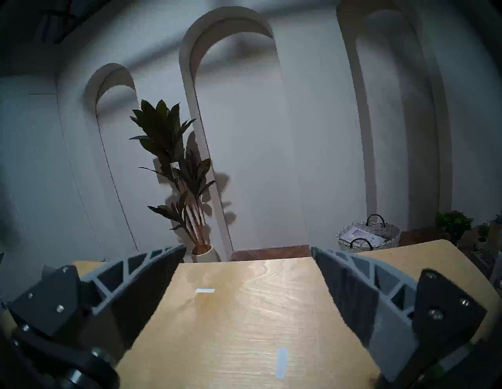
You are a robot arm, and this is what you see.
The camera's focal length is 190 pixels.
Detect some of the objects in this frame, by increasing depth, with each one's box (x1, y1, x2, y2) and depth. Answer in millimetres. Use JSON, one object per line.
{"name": "white tape strip", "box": [276, 348, 289, 380], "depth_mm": 225}
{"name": "white wicker basket", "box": [337, 214, 401, 253], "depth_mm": 1178}
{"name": "tall green potted plant", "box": [130, 100, 216, 262], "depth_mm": 1376}
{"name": "white plant pot", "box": [190, 245, 218, 263], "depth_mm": 1718}

